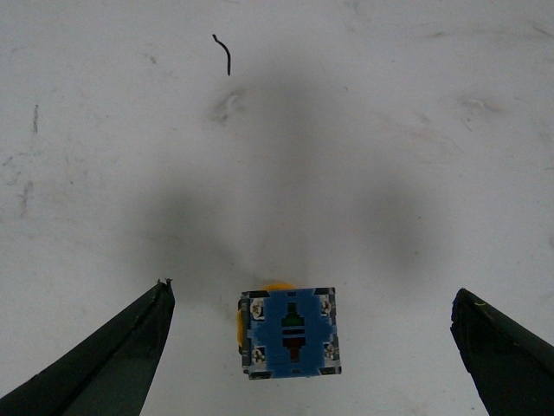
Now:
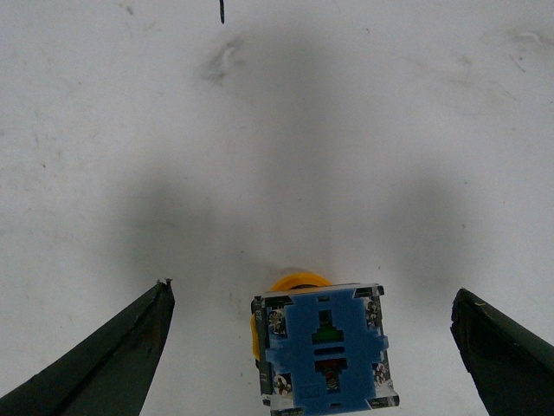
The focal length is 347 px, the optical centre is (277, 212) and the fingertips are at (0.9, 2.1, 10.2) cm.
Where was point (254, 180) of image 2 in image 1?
[247, 205]
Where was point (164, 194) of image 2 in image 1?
[170, 212]
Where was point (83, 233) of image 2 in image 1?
[100, 241]
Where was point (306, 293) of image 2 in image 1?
[280, 291]
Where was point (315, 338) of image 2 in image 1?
[284, 322]
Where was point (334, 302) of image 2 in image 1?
[299, 297]
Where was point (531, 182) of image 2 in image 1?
[474, 219]
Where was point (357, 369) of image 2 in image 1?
[313, 346]
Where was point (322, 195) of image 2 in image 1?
[302, 220]
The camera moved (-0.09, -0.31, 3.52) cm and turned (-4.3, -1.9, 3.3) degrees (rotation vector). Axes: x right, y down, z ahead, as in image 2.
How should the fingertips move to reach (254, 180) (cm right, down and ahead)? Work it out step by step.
Same point in image 1: (247, 205)
Lens distortion: small
With the camera's turn undone = (247, 205) rotated by (4.3, 1.9, -3.3) degrees = (257, 180)
Disparity in x = 257 - 254 = 3 px, too small to triangulate
Estimated depth: about 17.0 cm
Right of the camera = (x - centre x) * depth / focal length = (254 - 277) * 17.0 / 347 = -1.1 cm
Down from the camera = (y - centre y) * depth / focal length = (180 - 212) * 17.0 / 347 = -1.6 cm
From the fingertips = (right, down, depth) - fingertips = (-1.1, -1.6, 17.0) - (0.9, 2.1, 10.2) = (-2.0, -3.7, 6.8) cm
Between the fingers? no
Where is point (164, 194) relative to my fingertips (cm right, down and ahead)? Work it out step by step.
Same point in image 1: (170, 212)
Lens distortion: small
With the camera's turn undone = (170, 212) rotated by (4.3, 1.9, -3.3) degrees = (182, 192)
Disparity in x = 182 - 164 = 18 px
Pixels from centre = 182 - 277 = -95 px
Depth = (focal length * move right - pixels from centre * move ahead) / disparity = (347 * (-0.09) - (-95) * 3.52) / 18 = (-31.23 - (-334.4)) / 18 = 303.17 / 18 = 16.8 cm
Right of the camera = (x - centre x) * depth / focal length = (164 - 277) * 16.8 / 347 = -5.5 cm
Down from the camera = (y - centre y) * depth / focal length = (194 - 212) * 16.8 / 347 = -0.9 cm
From the fingertips = (right, down, depth) - fingertips = (-5.5, -0.9, 16.8) - (0.9, 2.1, 10.2) = (-6.4, -3.0, 6.6) cm
Between the fingers? no
